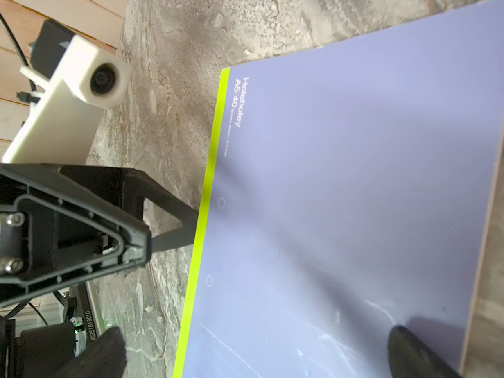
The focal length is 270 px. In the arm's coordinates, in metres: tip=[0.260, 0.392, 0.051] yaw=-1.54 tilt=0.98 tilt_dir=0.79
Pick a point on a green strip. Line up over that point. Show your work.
Green strip: at (224, 73)
Going straight down, the gripper lands at: (325, 321)
Gap right in the picture ≈ -0.076 m
Gap up in the picture ≈ 0.145 m
Picture right, in the arm's axes = (cos(yaw), sin(yaw)) = (cos(-1.54), sin(-1.54)) = (0.031, -1.000)
Picture up, in the arm's axes = (-sin(yaw), cos(yaw)) = (1.000, 0.031)
Move = gap right × picture right + gap up × picture up = -0.076 × (0.031, -1.000) + 0.145 × (1.000, 0.031) = (0.143, 0.080) m
New position = tip + move = (0.260, 0.392) + (0.143, 0.080) = (0.403, 0.472) m
Distance to move = √(0.143² + 0.080²) = 0.164 m
Lined up to begin with (within 0.02 m)? 0.164 ≥ 0.02, so no
